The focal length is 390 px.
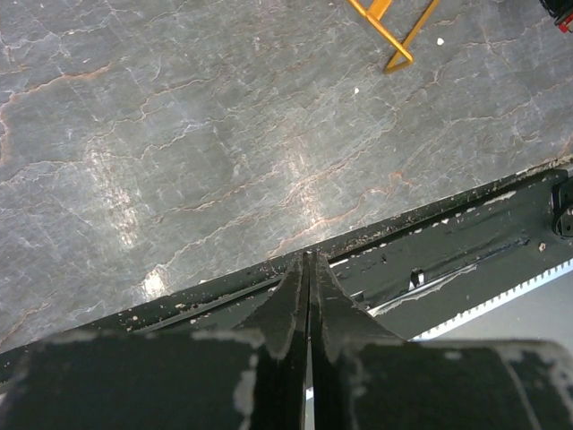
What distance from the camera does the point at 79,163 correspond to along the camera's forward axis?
0.299 metres

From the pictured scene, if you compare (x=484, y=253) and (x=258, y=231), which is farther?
(x=484, y=253)

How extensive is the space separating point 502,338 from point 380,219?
0.229 meters

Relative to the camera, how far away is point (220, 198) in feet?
1.082

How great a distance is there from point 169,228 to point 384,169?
20.0 cm

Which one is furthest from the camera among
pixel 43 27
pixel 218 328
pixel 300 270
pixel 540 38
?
pixel 540 38

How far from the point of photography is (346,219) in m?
0.364

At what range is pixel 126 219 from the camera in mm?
314

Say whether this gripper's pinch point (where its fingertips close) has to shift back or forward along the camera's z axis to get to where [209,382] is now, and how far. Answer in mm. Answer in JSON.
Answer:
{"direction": "back", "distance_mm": 117}

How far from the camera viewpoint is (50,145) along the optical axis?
0.957ft

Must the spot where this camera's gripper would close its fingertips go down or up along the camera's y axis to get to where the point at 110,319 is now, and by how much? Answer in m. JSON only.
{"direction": "down", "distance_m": 0.067}

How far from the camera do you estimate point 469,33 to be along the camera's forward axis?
14.18 inches

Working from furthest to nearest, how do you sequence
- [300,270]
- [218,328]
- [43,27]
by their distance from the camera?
[218,328] > [43,27] > [300,270]

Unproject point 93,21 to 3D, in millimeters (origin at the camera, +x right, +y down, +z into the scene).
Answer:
(-136, -137, 284)

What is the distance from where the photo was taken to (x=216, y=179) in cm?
32.6

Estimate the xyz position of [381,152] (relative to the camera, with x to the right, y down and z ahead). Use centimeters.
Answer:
(9.0, -5.8, 36.0)

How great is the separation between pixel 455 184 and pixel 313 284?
0.325 m

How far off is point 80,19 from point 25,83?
0.193ft

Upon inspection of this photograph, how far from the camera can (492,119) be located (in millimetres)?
385

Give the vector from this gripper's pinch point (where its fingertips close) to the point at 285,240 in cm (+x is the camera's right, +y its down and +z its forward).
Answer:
(-1.0, 0.4, 20.3)

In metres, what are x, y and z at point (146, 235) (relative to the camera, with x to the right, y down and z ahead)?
(-0.112, 0.016, 0.320)

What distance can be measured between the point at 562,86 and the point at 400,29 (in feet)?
0.688

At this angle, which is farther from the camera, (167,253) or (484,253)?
(484,253)

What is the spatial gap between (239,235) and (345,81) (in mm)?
163

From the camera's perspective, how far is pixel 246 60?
314mm

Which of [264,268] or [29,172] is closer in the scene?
[29,172]

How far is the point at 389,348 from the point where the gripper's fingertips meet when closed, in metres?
0.117
